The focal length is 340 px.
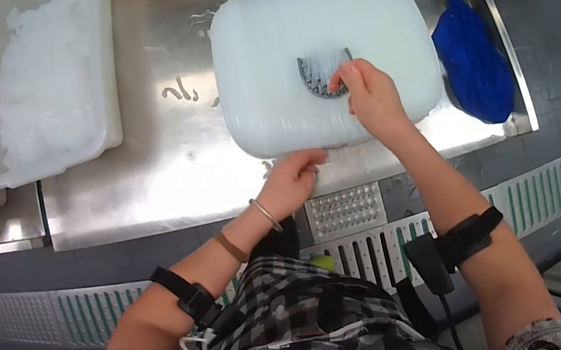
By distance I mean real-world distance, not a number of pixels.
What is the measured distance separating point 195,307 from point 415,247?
243mm

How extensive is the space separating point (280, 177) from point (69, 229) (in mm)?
382

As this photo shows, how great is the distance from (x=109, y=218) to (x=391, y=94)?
0.454m

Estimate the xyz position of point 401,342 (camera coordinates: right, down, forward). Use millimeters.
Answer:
(99, 145, 254)

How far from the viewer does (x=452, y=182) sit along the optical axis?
1.050ft

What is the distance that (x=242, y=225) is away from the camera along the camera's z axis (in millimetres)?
407

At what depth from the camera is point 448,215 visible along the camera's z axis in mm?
320

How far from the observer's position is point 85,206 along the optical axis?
504 mm

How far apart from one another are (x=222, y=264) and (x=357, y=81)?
0.256 meters

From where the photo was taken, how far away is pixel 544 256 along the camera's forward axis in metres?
1.345

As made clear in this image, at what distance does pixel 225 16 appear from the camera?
1.541 feet

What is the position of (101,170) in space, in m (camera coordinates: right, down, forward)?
(-0.294, -0.002, 0.508)

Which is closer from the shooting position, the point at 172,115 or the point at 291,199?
the point at 291,199

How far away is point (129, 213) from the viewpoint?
0.505 metres

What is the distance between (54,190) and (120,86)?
0.712 ft

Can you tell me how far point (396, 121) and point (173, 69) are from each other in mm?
361

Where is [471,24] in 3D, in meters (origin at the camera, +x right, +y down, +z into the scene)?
(0.353, -0.274, 0.518)

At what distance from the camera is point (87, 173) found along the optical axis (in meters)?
0.506

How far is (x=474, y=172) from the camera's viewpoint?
50.53 inches
